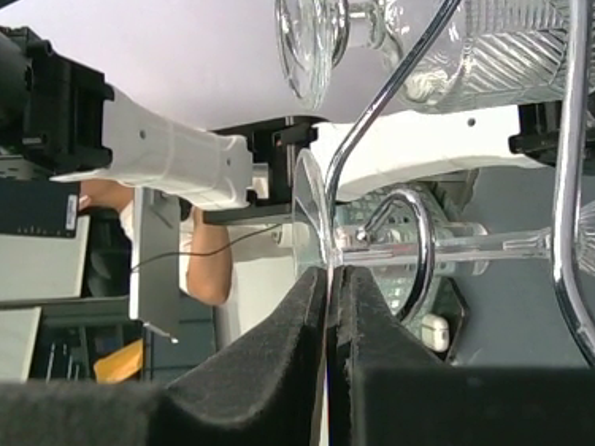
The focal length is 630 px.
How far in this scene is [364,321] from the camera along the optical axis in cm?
10.3

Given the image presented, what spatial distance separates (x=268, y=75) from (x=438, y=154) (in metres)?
0.322

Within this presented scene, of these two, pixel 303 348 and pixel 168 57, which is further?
pixel 168 57

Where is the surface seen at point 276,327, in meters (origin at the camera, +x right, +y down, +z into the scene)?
(-0.003, 0.017, 0.102)

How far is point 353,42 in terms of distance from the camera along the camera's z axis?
208mm

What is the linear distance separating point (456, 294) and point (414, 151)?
40.7 centimetres

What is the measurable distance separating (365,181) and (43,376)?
2.687 meters

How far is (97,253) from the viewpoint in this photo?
345.4 cm

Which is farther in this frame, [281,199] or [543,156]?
[281,199]

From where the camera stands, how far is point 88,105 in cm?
41.1

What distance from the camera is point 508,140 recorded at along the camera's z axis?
423mm

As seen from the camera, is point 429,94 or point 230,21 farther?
point 230,21

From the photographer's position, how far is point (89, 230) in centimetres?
355.4

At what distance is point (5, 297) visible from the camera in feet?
10.015

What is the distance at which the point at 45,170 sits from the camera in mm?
395

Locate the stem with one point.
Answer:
(476, 243)

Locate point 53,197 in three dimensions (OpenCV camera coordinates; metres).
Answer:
(-0.324, -0.035, 0.872)

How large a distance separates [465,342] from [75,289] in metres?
2.681
